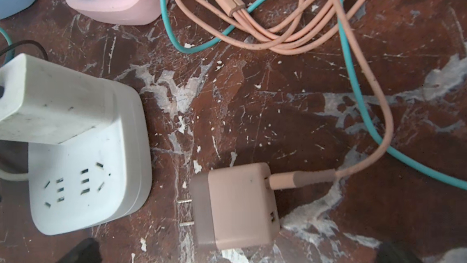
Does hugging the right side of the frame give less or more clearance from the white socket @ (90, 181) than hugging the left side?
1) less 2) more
2) more
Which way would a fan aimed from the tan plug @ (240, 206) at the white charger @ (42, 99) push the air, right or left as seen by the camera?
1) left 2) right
1) left
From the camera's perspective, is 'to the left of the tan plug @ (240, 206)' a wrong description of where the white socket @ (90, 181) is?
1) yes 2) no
2) no
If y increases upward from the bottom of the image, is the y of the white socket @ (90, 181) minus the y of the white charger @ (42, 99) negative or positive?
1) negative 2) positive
1) negative
